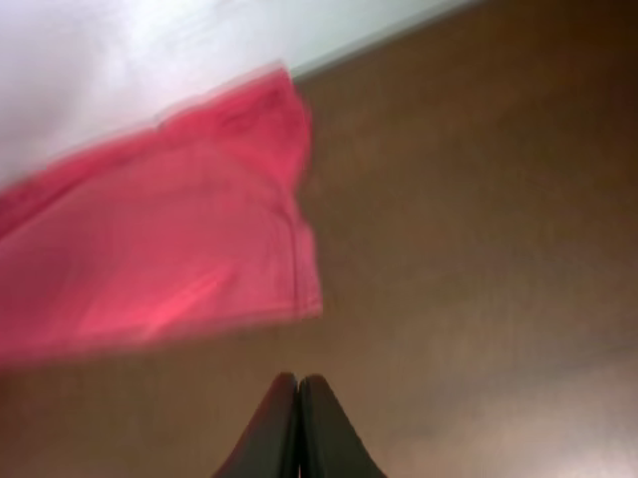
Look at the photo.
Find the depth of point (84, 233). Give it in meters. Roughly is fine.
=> 0.48 meters
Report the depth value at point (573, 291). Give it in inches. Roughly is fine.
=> 17 inches
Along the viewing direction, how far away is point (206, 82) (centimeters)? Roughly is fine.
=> 48 centimeters
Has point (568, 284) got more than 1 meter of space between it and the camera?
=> no
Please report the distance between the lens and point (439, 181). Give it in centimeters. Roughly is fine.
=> 48 centimeters
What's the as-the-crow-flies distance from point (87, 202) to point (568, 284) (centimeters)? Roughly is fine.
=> 53 centimeters
